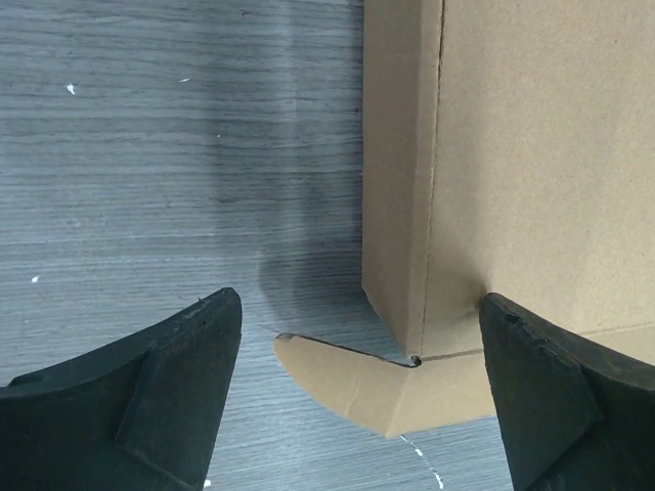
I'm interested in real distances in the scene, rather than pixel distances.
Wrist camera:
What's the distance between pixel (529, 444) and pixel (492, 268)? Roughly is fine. 56 mm
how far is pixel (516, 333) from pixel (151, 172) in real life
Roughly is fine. 139 mm or so.
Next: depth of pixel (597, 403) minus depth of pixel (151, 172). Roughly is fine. Estimated -101 mm.
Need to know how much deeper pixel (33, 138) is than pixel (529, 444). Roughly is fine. It's 61 mm farther away.
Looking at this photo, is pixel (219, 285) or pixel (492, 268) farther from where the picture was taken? Farther: pixel (219, 285)
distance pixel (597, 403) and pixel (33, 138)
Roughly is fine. Around 183 mm, point to point.
